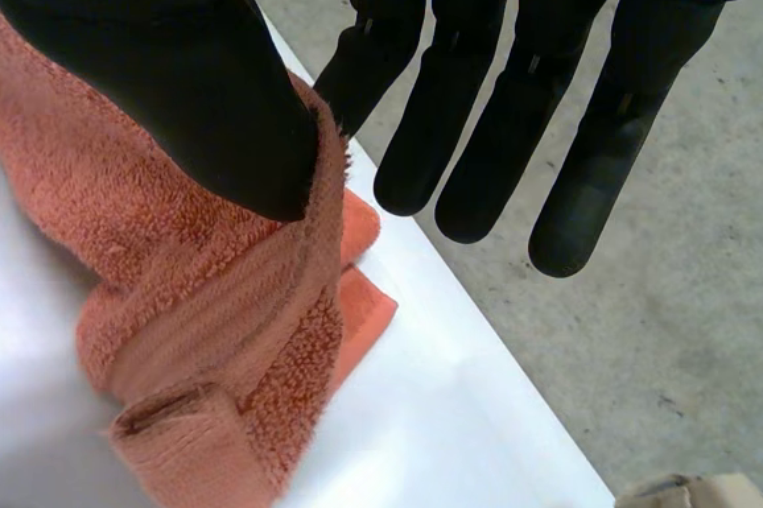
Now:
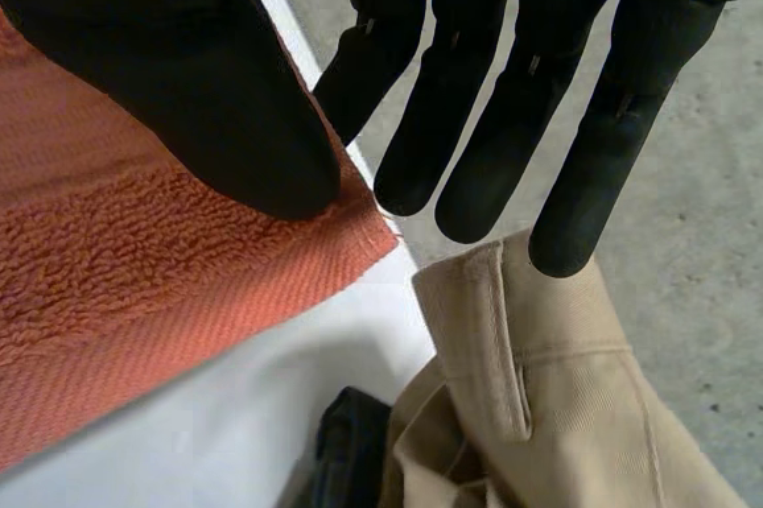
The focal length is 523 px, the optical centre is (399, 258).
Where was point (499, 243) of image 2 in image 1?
[685, 490]
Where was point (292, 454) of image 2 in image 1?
out of view
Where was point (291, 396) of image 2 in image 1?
out of view
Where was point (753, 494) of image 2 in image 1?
out of view
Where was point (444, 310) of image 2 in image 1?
out of view
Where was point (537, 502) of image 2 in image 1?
out of view
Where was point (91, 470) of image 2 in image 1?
out of view
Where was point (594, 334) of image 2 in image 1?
out of view
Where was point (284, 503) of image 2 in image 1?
out of view
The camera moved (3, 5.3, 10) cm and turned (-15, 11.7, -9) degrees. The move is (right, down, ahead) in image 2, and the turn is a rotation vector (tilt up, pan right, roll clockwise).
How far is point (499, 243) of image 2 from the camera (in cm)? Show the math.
In image 1: (685, 490)
Lens distortion: small
With the camera's turn undone = (685, 490) rotated by (15, -11.7, 9) degrees = (519, 357)
Disparity in y = 357 - 243 = 114 px
Pixels from centre = 357 - 258 = 99 px
Depth = (focal length · move down - pixels from centre · move ahead) / disparity = (523 · 5.3 - 99 · 10) / 114 = (2771.9 - 990) / 114 = 1781.9 / 114 = 15.6 cm
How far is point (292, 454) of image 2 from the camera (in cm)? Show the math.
In image 1: out of view, so can't triangulate
Estimated depth ≈ 23.2 cm
